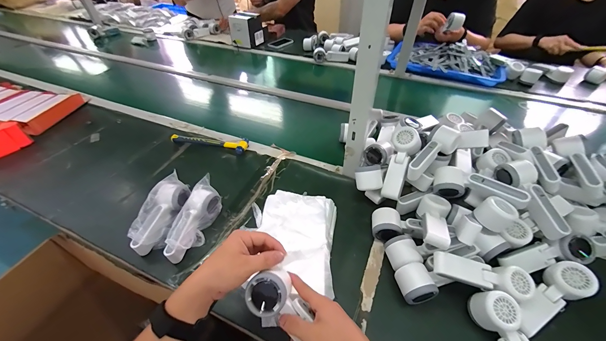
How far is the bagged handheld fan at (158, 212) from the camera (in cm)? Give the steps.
Endpoints: (176, 171), (132, 249)
Physical size ~ 19.8 cm
Size in the image = sqrt((176 - 132)**2 + (249 - 171)**2) = 90 px
Focal length ~ 250 px
Distance = focal length * physical size / size in the image = 250 * 19.8 / 90 = 55.0 cm
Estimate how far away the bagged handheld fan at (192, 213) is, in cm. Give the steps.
Endpoints: (209, 174), (165, 257)
Physical size ~ 20.5 cm
Size in the image = sqrt((209 - 165)**2 + (257 - 174)**2) = 94 px
Distance = focal length * physical size / size in the image = 250 * 20.5 / 94 = 54.5 cm
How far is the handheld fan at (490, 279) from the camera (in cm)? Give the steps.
Endpoints: (433, 256), (535, 290)
Physical size ~ 18.7 cm
Size in the image = sqrt((535 - 433)**2 + (290 - 256)**2) = 108 px
Distance = focal length * physical size / size in the image = 250 * 18.7 / 108 = 43.3 cm
